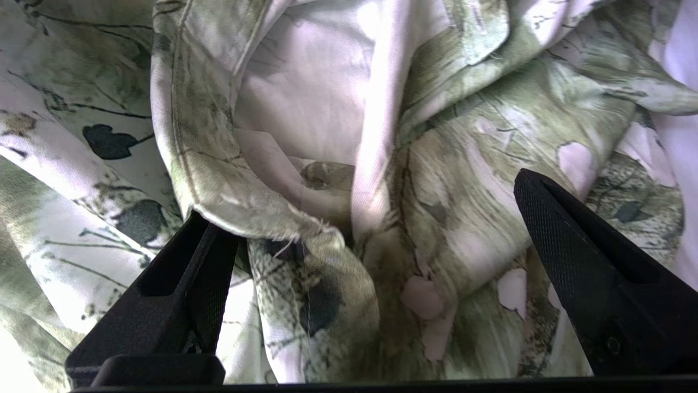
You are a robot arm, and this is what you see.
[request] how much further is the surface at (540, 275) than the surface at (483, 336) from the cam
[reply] Depth difference is 43 millimetres.
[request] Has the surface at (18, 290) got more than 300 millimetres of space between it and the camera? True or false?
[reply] false
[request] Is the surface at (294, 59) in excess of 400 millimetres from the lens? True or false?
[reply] false
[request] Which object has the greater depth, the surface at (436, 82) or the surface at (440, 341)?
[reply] My answer is the surface at (436, 82).
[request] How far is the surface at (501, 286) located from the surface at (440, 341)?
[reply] Around 52 millimetres.
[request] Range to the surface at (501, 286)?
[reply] Somewhere near 190 millimetres.
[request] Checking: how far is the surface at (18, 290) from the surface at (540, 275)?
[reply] About 264 millimetres apart.
